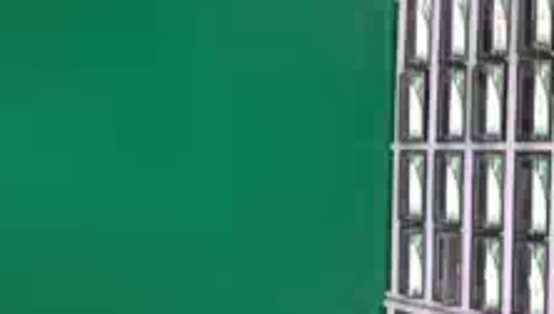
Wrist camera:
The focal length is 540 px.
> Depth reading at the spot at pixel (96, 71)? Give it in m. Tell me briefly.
0.370 m from the camera.
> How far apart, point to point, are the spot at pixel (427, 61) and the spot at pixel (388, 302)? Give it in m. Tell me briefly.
Somewhere around 0.258 m.
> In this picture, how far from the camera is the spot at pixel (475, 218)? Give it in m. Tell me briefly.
Roughly 0.495 m.
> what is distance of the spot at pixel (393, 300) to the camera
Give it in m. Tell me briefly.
Looks like 0.562 m.
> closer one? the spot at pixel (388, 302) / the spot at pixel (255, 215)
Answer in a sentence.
It looks like the spot at pixel (255, 215) is nearer.
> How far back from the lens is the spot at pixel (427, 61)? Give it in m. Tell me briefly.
0.539 m.
